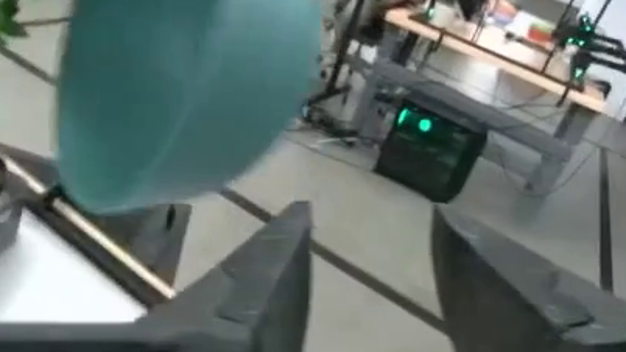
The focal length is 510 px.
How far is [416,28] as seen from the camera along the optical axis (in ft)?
8.545

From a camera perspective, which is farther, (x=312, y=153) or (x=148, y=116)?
(x=312, y=153)

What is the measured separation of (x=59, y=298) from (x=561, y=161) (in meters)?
2.621

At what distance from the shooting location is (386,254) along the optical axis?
2.273 metres

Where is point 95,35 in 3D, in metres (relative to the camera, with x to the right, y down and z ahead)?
(-0.112, -0.073, 0.257)

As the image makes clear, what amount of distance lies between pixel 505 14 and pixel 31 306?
256.7 cm

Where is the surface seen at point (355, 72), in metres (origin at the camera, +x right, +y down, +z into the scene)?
(0.311, -0.746, 3.560)

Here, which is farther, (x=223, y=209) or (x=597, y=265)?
(x=597, y=265)

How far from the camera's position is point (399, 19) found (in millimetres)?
2636

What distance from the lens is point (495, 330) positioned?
0.074m

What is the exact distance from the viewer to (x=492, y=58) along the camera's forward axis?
248.4cm

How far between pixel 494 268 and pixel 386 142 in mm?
2689

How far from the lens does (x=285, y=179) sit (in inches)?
99.36

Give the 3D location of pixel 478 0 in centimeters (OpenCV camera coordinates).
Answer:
(91.2, -96.2, 266.4)

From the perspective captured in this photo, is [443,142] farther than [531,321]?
Yes

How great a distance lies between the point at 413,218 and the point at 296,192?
2.039 ft

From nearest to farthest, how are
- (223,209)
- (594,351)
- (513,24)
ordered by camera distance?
(594,351) → (223,209) → (513,24)

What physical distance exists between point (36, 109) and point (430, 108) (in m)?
1.962

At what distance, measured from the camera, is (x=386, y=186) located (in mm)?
2770

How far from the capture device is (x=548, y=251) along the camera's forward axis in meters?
2.668

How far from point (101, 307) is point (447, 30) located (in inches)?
93.17

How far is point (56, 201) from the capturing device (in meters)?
0.759

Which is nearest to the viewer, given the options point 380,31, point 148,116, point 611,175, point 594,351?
point 594,351
